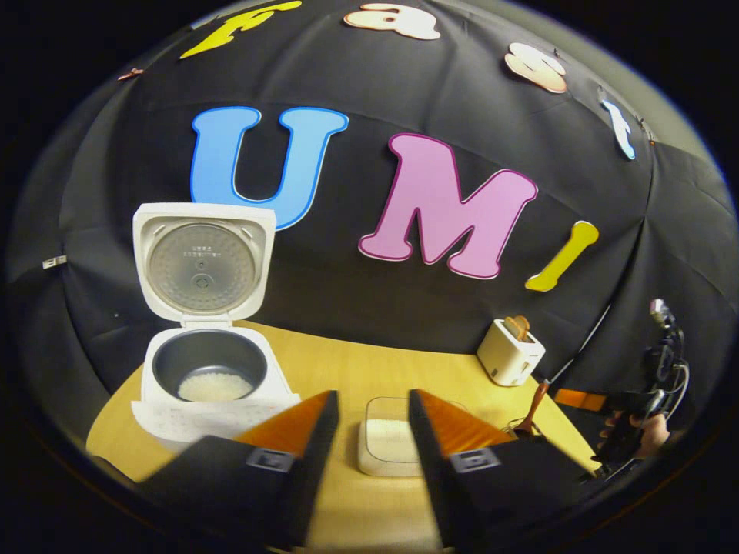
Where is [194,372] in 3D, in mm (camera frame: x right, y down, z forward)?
(-348, 211, 362)

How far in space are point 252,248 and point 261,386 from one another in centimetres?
25.2

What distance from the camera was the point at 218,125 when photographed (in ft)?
1.090

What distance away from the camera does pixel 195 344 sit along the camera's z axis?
366mm

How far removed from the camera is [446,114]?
14.20 inches

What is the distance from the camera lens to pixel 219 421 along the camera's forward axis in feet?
0.632

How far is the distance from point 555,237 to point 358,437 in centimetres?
69.8

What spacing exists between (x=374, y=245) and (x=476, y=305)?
0.347m

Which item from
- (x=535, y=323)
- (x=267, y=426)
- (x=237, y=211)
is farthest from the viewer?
(x=535, y=323)

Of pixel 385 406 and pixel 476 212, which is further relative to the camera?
pixel 476 212

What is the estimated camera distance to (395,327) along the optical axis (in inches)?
26.23

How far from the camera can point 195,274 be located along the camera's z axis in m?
0.345

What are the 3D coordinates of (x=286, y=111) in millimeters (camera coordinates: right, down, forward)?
(-156, -354, 344)

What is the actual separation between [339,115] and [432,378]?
0.756 metres

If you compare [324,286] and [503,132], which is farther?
[324,286]

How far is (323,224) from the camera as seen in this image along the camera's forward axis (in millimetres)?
480

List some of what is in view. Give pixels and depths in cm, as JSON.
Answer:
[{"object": "rice cooker", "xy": [205, 377], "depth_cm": 37.4}, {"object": "rice box", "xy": [391, 446], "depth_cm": 35.4}]

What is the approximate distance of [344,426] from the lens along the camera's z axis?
1.377ft
